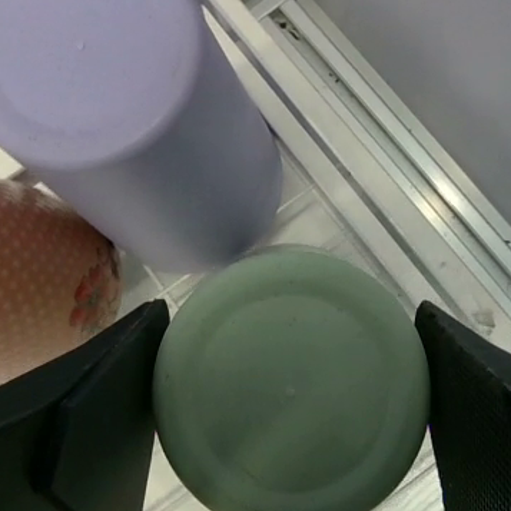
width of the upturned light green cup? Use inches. 2.3 in
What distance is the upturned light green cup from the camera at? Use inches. 4.5 in
